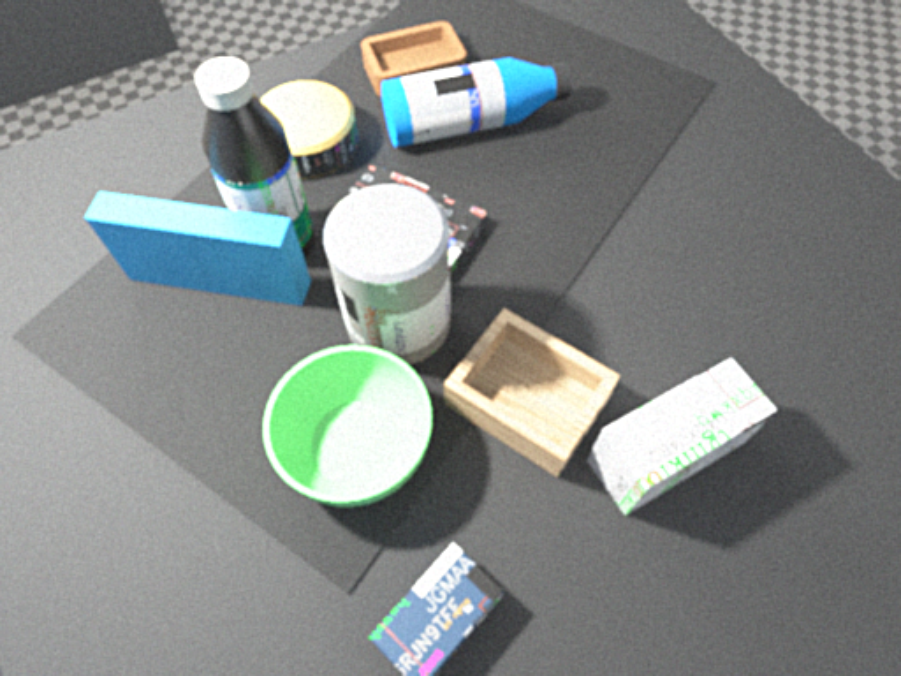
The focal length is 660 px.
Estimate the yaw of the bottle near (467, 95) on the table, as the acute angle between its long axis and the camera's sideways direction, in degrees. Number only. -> 15
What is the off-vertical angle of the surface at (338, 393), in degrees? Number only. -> 46
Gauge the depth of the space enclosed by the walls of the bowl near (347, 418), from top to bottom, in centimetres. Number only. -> 3.9
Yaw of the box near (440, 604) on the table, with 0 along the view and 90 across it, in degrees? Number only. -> 43
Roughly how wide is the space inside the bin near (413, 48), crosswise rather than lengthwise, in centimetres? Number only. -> 4.3
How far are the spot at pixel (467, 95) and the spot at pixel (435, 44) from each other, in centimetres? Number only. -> 12.7
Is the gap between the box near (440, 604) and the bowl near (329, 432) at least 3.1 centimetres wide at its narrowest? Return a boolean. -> True
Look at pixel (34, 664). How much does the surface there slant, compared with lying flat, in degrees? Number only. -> 0
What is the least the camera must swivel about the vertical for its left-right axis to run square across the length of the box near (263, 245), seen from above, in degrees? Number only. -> 80
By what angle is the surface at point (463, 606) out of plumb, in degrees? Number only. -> 90
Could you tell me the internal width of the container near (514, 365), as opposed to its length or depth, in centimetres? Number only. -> 5.6
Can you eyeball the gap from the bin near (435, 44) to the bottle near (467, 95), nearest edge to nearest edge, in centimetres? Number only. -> 2.6
